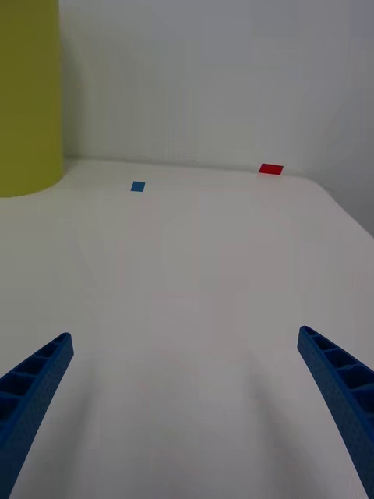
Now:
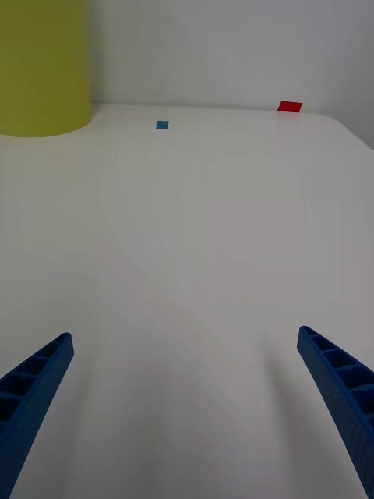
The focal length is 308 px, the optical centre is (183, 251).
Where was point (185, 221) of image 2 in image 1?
[152, 312]
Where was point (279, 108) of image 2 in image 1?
[260, 170]
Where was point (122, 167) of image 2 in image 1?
[89, 237]
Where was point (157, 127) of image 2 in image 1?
[133, 188]
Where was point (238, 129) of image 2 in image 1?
[217, 192]
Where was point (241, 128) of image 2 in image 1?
[221, 191]
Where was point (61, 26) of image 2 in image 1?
[31, 88]
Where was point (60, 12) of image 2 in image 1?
[31, 76]
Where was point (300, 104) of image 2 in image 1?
[281, 167]
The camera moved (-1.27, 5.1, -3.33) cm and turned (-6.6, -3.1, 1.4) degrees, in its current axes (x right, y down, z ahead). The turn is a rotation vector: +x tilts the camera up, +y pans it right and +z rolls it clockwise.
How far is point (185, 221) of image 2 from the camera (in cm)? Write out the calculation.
Match in image 1: (152, 312)
Lens distortion: small
Corrected for the turn = (152, 312) rotated by (6.6, 3.1, -1.4) degrees = (170, 276)
Parallax in y = 276 − 221 = 55 px
Pixels from centre = 276 − 251 = 25 px
Depth = (focal length × move down − pixels from centre × move ahead) / parallax = (308 × 5.1 − 25 × (-3.33)) / 55 = (1570.8 − (-83.25)) / 55 = 1654.05 / 55 = 30.1 cm
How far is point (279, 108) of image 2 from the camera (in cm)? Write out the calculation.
Match in image 1: (260, 170)
Lens distortion: small
Corrected for the turn = (260, 170) rotated by (6.6, 3.1, -1.4) degrees = (279, 127)
Parallax in y = 127 − 108 = 19 px
Pixels from centre = 127 − 251 = -124 px
Depth = (focal length × move down − pixels from centre × move ahead) / parallax = (308 × 5.1 − (-124) × (-3.33)) / 19 = (1570.8 − 412.92) / 19 = 1157.88 / 19 = 60.9 cm
